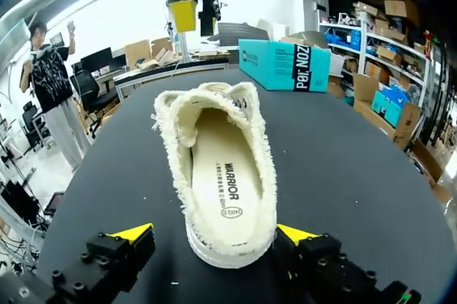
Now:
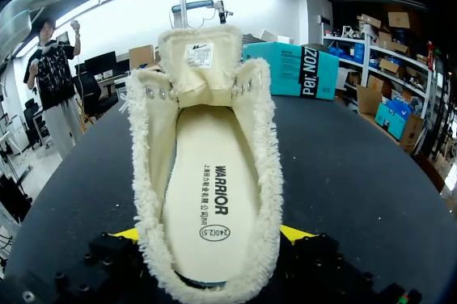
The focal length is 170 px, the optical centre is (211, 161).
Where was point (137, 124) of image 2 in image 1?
[169, 140]
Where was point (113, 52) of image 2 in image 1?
[109, 49]
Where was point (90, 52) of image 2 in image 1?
[85, 50]
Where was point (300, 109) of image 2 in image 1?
[294, 102]
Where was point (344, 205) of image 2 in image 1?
[325, 190]
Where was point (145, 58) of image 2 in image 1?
[141, 53]
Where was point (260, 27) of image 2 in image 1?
[255, 16]
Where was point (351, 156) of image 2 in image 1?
[336, 148]
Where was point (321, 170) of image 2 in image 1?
[308, 161]
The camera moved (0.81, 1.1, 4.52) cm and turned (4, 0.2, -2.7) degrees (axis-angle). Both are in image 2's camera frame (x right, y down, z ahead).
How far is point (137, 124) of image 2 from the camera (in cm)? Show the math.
In image 1: (169, 140)
Lens distortion: too large to triangulate
Depth by eye ≈ 9.1 cm
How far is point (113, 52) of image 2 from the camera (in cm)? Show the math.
In image 1: (109, 49)
Lens distortion: too large to triangulate
Depth by eye ≈ 213.5 cm
